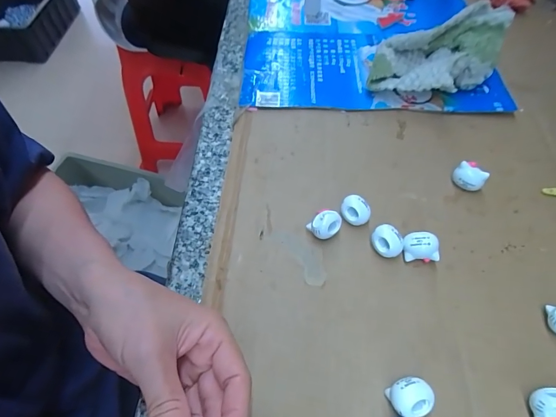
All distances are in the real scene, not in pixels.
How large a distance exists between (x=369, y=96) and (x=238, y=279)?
0.25 metres

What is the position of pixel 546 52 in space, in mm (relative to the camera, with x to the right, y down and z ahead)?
(334, -194, 462)

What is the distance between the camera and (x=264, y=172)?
1.103 ft

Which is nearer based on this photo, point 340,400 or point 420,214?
point 340,400

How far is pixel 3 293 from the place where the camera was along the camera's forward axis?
213mm

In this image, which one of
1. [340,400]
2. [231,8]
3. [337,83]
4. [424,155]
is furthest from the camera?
[231,8]

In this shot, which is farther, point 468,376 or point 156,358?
point 468,376

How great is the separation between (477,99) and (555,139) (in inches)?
3.26

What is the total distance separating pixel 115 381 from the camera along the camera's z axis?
13.11 inches

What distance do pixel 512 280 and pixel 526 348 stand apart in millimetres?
52

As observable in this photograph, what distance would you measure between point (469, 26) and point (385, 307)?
302mm

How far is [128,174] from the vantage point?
1.04m

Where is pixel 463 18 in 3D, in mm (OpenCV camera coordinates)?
(184, -190, 366)

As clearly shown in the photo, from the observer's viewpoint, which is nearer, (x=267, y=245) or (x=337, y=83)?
(x=267, y=245)

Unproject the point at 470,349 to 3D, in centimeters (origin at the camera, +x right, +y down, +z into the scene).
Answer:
(13.4, 9.9, 25.5)

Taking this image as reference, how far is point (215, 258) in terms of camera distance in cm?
28.9

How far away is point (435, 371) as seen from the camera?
0.24 meters

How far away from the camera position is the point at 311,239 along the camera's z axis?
0.30m

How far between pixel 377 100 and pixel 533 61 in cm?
22.3

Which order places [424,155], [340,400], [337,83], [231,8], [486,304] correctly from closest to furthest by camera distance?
[340,400]
[486,304]
[424,155]
[337,83]
[231,8]

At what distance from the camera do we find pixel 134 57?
83.4 cm

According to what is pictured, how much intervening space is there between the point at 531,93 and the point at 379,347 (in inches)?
13.46

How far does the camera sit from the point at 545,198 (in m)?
0.33
